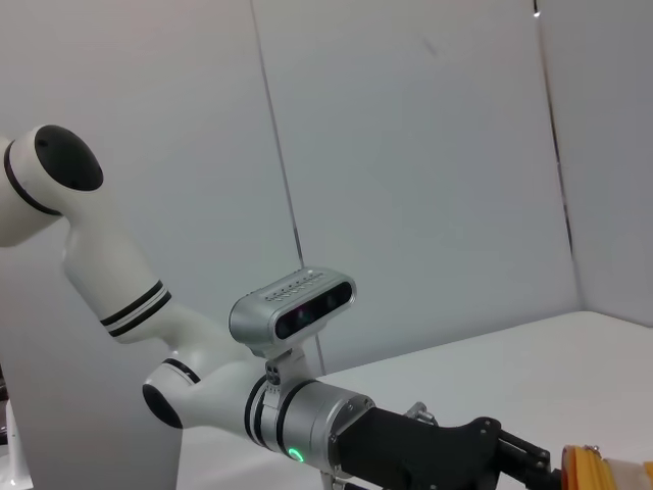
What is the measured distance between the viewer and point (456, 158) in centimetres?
88.1

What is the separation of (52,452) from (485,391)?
1.843 feet

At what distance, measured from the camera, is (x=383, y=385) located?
77.1 centimetres

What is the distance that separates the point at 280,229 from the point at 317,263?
2.84 inches

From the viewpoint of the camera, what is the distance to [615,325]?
0.832m

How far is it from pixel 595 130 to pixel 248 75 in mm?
462

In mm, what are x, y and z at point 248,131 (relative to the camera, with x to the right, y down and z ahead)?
(-113, -153, 822)

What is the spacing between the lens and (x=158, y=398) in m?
0.491

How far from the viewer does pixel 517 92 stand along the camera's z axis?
88.4 centimetres

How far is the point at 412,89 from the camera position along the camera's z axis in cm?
86.1

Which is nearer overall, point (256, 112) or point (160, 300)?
point (160, 300)

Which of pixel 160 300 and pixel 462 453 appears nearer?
pixel 462 453

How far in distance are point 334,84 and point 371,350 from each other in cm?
37.7

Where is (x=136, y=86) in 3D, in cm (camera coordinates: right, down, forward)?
(-25.0, -20.4, 79.1)

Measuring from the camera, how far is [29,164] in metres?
0.456

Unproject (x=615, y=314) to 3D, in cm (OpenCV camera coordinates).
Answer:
(39.0, 9.5, 86.3)

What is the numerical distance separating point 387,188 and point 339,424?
51.0 cm

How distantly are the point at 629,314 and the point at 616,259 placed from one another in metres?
0.076

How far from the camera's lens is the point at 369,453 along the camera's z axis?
0.380 meters

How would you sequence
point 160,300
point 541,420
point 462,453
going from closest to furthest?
point 462,453 < point 160,300 < point 541,420

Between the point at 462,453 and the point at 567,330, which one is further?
the point at 567,330

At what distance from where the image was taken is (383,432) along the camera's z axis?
0.387 m

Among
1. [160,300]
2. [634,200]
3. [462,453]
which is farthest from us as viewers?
[634,200]
